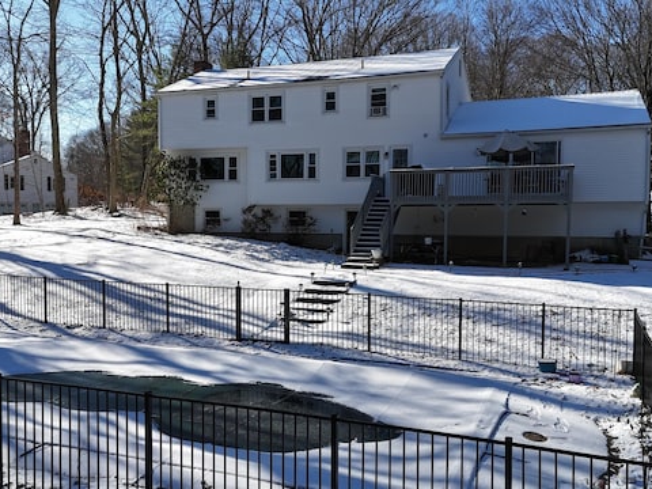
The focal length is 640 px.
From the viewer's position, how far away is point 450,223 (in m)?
27.0

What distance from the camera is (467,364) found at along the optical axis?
12.1 metres

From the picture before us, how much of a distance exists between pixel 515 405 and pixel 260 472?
15.0 feet

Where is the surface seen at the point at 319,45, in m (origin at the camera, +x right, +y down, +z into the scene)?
(-0.45, -14.25, 45.51)

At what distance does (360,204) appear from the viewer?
2702 cm

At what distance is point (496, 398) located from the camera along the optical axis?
387 inches

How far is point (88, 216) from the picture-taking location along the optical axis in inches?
1603

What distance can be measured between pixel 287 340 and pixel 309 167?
50.1 ft

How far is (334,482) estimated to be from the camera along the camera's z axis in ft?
18.8

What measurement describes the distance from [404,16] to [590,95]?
1983 centimetres

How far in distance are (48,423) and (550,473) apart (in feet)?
20.2

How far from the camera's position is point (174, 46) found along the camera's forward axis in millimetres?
45474

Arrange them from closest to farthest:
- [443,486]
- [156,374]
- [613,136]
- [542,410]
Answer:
[443,486], [542,410], [156,374], [613,136]

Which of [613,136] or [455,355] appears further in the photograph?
[613,136]

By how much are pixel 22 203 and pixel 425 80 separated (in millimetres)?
45096

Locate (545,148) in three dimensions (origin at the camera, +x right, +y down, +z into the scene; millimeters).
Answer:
(8453, -3696, 24841)

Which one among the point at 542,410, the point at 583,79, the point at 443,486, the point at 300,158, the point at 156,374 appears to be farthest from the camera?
the point at 583,79

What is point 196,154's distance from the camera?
29935 millimetres

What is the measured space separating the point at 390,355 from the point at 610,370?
398 cm

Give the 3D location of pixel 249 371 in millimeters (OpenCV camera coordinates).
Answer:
(-1369, 2262, 11278)

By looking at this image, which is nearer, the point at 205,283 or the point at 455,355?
the point at 455,355

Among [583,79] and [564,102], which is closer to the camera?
[564,102]

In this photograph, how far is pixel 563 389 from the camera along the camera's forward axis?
1044 cm
